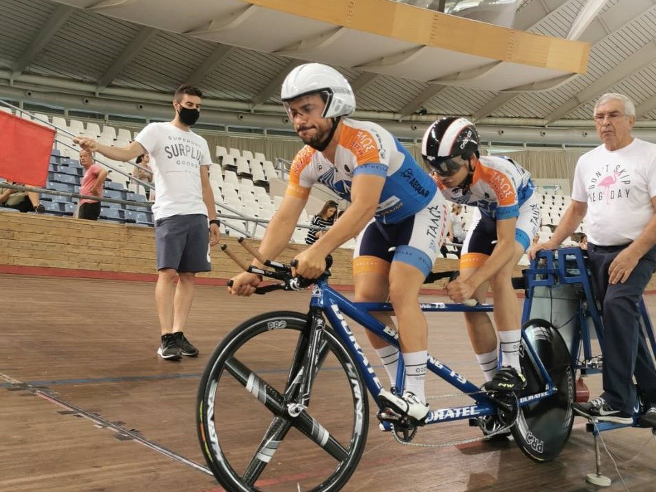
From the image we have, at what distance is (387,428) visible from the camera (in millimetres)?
2387

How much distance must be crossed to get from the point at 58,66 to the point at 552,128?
15.9 metres

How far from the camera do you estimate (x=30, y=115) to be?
10861 mm

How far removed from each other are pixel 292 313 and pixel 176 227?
2152 mm

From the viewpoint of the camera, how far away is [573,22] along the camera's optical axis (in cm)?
1952

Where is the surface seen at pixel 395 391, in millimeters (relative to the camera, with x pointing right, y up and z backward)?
(245, -531, -2478)

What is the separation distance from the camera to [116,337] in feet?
15.6

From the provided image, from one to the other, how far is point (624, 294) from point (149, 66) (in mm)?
16385

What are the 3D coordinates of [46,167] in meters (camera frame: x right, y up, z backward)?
(-2.81, 0.78, -6.82)

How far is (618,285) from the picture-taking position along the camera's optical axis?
3.01 m

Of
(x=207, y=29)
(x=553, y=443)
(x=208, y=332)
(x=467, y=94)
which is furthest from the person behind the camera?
(x=467, y=94)

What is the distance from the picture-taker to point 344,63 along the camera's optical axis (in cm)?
1566

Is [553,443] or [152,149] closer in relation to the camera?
[553,443]

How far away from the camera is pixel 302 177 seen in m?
2.59

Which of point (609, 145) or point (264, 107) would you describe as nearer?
point (609, 145)

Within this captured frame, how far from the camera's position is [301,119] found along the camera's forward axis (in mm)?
2321

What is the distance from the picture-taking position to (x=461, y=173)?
2879 millimetres

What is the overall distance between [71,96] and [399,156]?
15.7m

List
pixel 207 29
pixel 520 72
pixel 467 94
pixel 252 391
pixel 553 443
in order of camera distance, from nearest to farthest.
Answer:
pixel 252 391, pixel 553 443, pixel 207 29, pixel 520 72, pixel 467 94

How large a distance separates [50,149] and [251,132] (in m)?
13.3

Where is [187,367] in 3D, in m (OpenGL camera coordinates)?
(-0.83, -0.71, -4.02)

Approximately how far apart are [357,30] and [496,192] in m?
11.8
